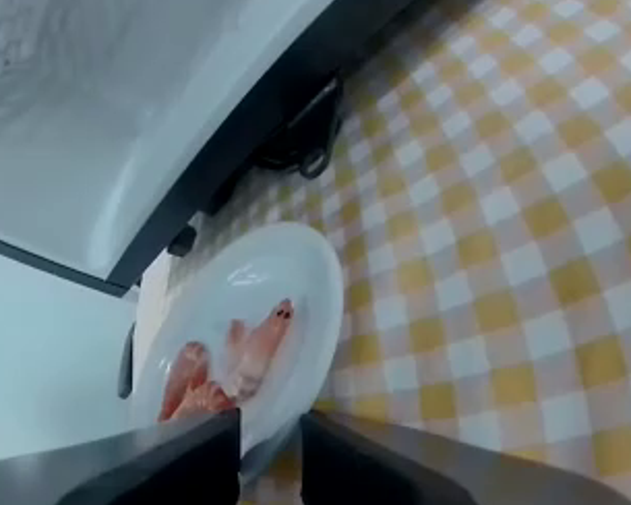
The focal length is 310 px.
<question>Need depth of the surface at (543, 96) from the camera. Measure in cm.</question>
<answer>8.7</answer>
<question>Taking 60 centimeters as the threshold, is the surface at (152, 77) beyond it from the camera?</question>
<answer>No</answer>
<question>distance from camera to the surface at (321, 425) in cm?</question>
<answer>9.6</answer>
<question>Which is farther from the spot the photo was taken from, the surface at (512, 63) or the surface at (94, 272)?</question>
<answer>surface at (94, 272)</answer>
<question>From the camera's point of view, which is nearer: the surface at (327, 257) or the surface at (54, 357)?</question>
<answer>surface at (327, 257)</answer>
